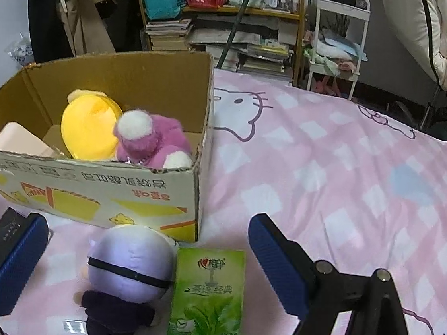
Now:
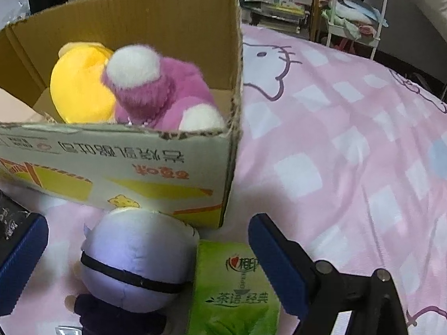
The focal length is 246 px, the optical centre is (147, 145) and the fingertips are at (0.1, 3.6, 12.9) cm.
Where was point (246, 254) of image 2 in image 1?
[214, 256]
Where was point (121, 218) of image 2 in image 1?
[121, 231]
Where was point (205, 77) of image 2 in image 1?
[184, 128]
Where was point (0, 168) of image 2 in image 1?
[18, 191]
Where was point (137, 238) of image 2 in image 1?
[133, 243]
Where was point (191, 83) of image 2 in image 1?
[173, 134]
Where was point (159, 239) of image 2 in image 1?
[150, 245]
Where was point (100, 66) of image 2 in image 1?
[104, 114]
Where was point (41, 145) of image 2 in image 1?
[67, 174]
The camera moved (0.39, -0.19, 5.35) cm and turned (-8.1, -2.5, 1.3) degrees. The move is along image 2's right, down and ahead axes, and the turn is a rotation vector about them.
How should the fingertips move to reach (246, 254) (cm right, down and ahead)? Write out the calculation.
Match in image 1: (214, 256)
Lens distortion: large, but it mostly cancels out here
Without the rotation = (214, 256) rotated by (8.1, 2.5, -1.3) degrees = (224, 216)
Shift in y = 216 - 254 = -38 px
Pixels from centre = 216 - 145 = 71 px
Depth = (focal length · move down - pixels from centre · move ahead) / shift = (246 · (-0.19) - 71 · 5.35) / (-38) = (-46.74 - 379.85) / (-38) = -426.59 / (-38) = 11.2 cm
Right of the camera ≈ 5.1 cm
Down from the camera ≈ 5.7 cm
Offset = (right, down, depth) - fingertips = (5.1, 5.7, 11.2) - (0.1, 3.6, 12.9) = (5.0, 2.1, -1.7) cm
If I closed now, would that point be between the fingertips? no
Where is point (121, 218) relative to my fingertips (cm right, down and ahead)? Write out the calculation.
Match in image 1: (121, 231)
Lens distortion: too large to triangulate
Depth ≈ 14.2 cm
Right of the camera ≈ -1.6 cm
Down from the camera ≈ 4.4 cm
Offset = (right, down, depth) - fingertips = (-1.6, 4.4, 14.2) - (0.1, 3.6, 12.9) = (-1.7, 0.8, 1.3) cm
If I closed now, would that point be between the fingertips? maybe
